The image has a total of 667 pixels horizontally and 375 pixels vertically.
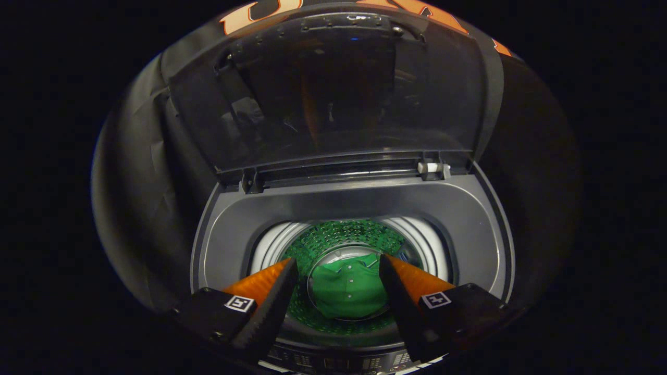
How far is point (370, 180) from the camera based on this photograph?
7.21 inches

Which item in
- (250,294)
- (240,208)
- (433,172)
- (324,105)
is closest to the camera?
(250,294)

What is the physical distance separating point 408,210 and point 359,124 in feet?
0.45

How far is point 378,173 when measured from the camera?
0.19 metres

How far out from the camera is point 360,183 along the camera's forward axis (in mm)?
183

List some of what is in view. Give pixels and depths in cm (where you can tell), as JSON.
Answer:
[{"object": "grey top deck", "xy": [468, 219]}, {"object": "drum", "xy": [344, 234]}, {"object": "lid hinges", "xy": [432, 167], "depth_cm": 16.6}, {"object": "control panel", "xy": [339, 362]}, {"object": "top-loading washing machine", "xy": [354, 203]}, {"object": "green shirt", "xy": [347, 291]}]

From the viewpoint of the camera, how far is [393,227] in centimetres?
21.9

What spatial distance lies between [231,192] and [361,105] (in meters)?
0.21

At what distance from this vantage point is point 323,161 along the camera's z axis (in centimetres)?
19.7

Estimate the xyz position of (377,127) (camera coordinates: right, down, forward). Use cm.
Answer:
(4.2, -7.8, 16.6)

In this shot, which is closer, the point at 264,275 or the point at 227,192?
the point at 264,275

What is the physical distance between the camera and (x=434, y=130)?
0.523 feet

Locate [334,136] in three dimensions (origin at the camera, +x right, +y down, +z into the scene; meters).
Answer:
(-0.004, -0.068, 0.179)

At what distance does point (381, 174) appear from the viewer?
190 millimetres

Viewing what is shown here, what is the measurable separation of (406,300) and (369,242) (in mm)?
159

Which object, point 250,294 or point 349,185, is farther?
point 349,185

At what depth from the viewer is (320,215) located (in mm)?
222

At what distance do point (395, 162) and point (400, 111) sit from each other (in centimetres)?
7.1
